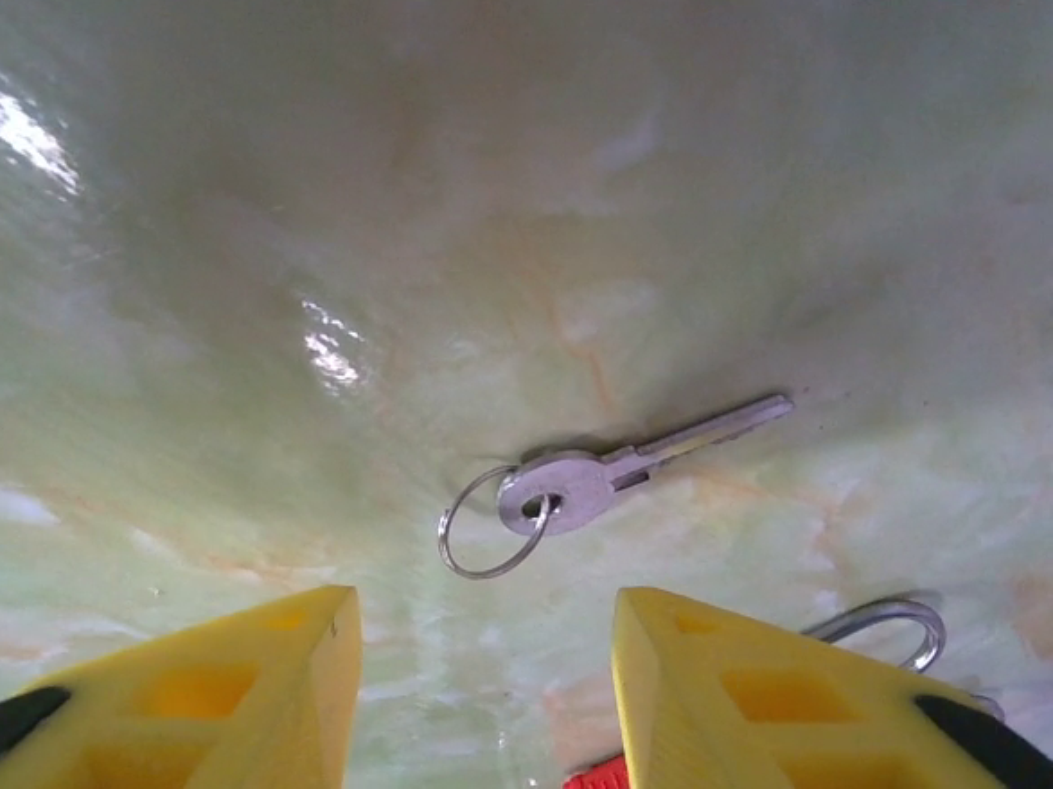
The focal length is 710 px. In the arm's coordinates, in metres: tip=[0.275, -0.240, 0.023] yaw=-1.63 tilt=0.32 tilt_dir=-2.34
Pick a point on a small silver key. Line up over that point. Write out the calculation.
Small silver key: at (579, 482)
Going straight down, the gripper lands at: (468, 513)
Offset right in the image ≈ 0.016 m
Offset up in the image ≈ 0.005 m
Image right, in the arm's axes = (cos(yaw), sin(yaw)) = (cos(-1.63), sin(-1.63)) = (-0.059, -0.998)
Image up, in the arm's axes = (-sin(yaw), cos(yaw)) = (0.998, -0.059)
Move = offset right × image right + offset up × image up = 0.016 × (-0.059, -0.998) + 0.005 × (0.998, -0.059) = (0.004, -0.016) m
Goal = tip + move = (0.275, -0.240) + (0.004, -0.016) = (0.279, -0.256) m
Length of the move = √(0.004² + (-0.016)²) = 0.016 m
Lined up before the move (within 0.02 m)? 0.016 < 0.02, so yes
